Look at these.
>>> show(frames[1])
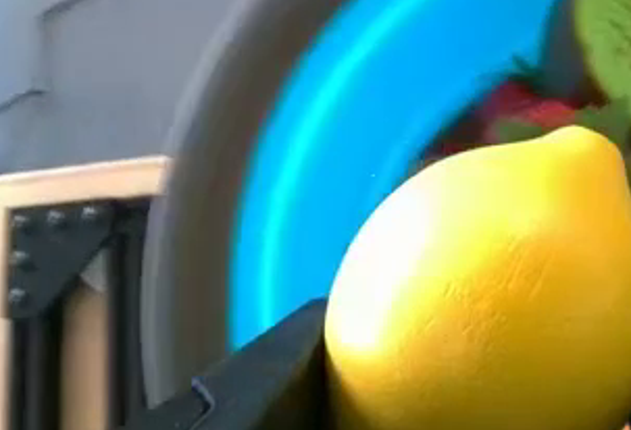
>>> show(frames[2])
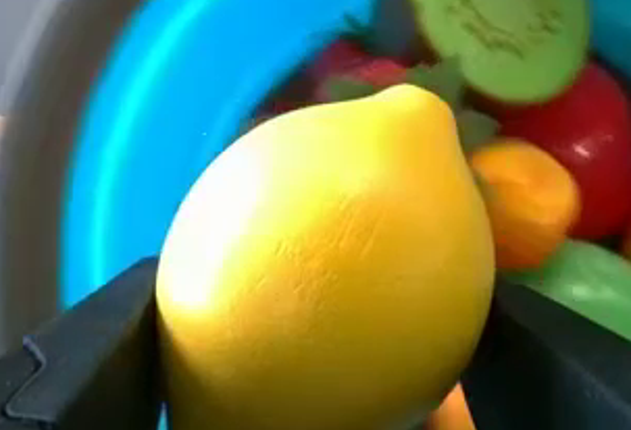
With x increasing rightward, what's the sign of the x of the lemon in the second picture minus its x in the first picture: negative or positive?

Negative.

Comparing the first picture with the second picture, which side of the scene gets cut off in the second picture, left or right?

Left.

